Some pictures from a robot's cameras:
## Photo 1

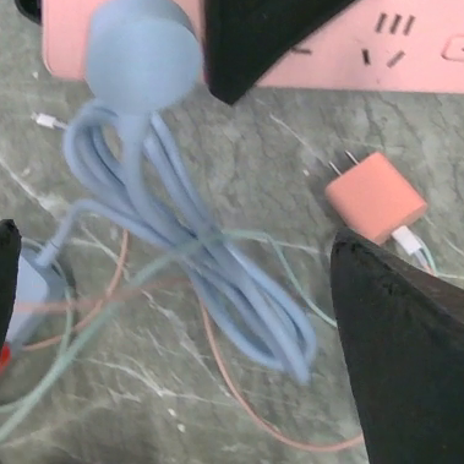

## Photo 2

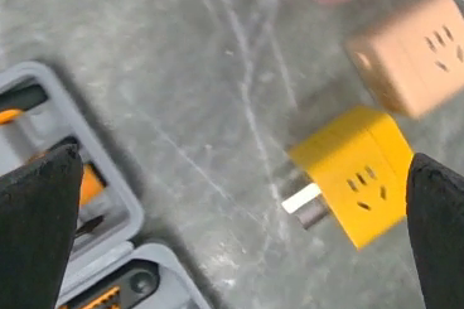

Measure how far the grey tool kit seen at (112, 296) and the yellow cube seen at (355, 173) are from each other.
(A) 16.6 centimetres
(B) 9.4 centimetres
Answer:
(A)
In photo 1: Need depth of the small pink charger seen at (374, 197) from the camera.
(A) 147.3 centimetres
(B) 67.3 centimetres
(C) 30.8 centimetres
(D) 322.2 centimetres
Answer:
(C)
